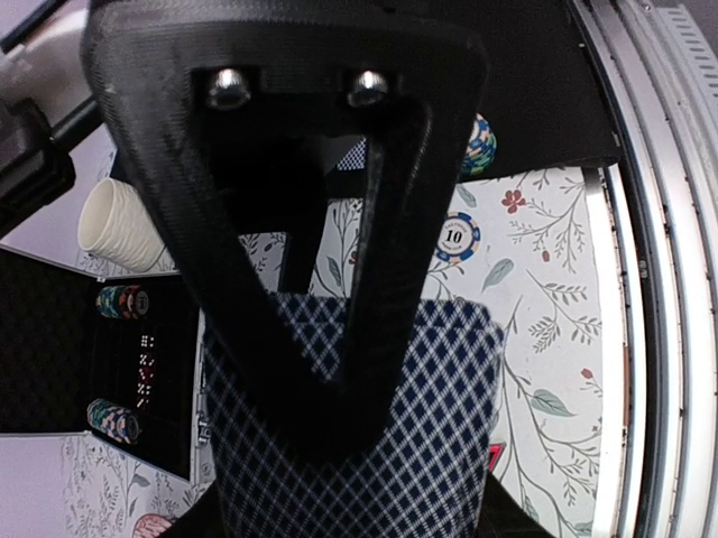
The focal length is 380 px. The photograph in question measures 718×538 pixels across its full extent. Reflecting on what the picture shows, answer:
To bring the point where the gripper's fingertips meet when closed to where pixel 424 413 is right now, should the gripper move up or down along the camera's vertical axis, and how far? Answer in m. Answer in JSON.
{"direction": "up", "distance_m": 0.026}

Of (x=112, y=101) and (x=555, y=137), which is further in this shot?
(x=555, y=137)

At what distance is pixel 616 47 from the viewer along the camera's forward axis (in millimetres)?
255

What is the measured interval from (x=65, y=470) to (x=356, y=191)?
0.621 meters

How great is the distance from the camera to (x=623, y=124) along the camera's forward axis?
246 mm

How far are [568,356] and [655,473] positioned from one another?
114 mm

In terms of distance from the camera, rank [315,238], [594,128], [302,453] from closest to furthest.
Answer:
[302,453], [315,238], [594,128]

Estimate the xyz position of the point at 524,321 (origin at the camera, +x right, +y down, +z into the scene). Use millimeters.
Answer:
(116, 39, 245)

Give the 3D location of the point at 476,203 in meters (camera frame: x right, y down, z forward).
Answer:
(0.092, -0.046, 0.280)

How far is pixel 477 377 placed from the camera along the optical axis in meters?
0.061

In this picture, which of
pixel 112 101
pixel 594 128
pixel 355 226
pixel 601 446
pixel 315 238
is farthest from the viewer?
pixel 355 226

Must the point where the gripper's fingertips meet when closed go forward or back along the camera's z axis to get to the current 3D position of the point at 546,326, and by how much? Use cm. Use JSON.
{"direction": "forward", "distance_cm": 14.3}

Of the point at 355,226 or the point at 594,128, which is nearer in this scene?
the point at 594,128

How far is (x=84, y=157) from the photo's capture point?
1.798 ft

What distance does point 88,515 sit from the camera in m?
0.385

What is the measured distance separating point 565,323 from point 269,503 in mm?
234

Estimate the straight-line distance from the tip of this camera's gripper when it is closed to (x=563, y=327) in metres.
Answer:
0.197

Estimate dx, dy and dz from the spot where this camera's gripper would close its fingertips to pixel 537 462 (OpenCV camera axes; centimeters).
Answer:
(12.2, 8.2, 12.1)

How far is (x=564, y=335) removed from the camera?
230mm

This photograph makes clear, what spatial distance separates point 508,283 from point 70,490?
68.2cm

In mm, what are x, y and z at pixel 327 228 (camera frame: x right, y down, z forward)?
(-25, -31, 330)

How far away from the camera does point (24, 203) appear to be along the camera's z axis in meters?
0.086

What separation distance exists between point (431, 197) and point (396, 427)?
0.039 meters

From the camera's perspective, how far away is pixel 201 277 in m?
0.052

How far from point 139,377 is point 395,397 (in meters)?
0.398

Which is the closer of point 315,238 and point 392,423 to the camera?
point 392,423

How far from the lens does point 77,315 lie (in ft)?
1.251
